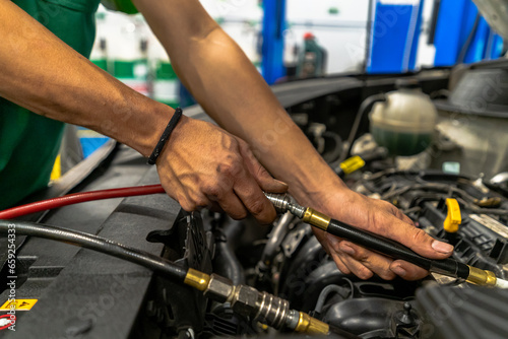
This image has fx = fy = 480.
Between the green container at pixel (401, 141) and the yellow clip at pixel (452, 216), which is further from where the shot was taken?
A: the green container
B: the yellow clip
A

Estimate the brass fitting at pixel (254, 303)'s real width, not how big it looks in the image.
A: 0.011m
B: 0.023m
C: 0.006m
B

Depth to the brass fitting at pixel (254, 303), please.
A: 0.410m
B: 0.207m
A

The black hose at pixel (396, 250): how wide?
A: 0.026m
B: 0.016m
B

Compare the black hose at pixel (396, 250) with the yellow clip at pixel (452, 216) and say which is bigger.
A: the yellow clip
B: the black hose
B

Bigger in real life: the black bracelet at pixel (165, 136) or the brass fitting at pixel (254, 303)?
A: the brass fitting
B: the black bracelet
A

